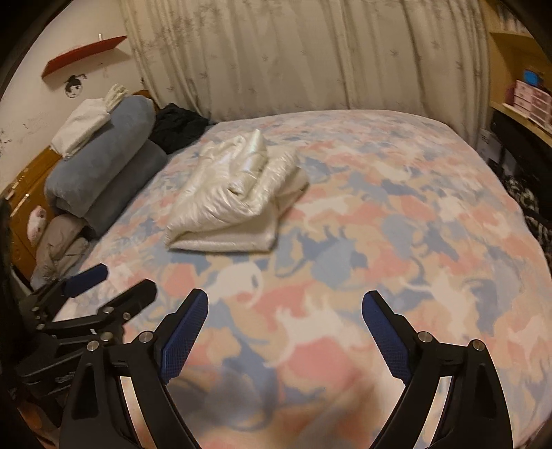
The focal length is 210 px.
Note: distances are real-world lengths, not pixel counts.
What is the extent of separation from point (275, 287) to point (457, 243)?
53.9cm

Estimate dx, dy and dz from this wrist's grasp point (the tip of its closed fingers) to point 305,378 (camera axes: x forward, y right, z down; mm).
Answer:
(204, 43, 242)

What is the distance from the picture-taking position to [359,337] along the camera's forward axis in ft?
1.219

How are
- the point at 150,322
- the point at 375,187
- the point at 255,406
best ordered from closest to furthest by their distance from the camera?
the point at 255,406, the point at 150,322, the point at 375,187

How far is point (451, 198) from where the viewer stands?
0.586 meters

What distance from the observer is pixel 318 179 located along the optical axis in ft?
2.478

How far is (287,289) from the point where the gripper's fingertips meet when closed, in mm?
360

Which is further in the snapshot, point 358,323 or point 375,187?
point 375,187

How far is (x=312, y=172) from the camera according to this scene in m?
0.787

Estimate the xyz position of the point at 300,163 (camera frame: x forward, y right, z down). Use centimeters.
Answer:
(84.5, 7.7, -28.7)

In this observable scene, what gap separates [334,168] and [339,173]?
38 millimetres

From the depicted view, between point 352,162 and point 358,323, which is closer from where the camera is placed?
point 358,323

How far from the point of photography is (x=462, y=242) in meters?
0.460

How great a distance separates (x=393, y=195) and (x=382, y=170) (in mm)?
162

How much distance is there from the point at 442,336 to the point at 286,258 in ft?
1.408

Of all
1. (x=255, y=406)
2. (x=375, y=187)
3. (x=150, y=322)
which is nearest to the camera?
(x=255, y=406)

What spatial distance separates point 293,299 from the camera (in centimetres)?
45.6

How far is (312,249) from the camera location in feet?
1.791

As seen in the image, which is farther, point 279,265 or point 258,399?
point 279,265

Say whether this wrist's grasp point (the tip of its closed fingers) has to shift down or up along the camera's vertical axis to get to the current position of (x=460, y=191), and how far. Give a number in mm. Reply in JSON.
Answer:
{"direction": "up", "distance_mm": 199}

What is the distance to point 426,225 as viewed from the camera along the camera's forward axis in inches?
20.88

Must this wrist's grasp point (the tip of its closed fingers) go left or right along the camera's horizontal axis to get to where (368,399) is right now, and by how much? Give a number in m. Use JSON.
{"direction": "right", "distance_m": 0.162}

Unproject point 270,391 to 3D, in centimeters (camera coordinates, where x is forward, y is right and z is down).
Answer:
(32.3, -2.2, 30.6)

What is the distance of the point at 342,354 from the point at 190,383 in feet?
1.079

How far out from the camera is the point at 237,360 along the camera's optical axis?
1.226 ft

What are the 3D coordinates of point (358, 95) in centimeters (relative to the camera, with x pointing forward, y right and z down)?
(120.6, 54.9, -97.9)

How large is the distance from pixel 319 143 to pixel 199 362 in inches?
39.20
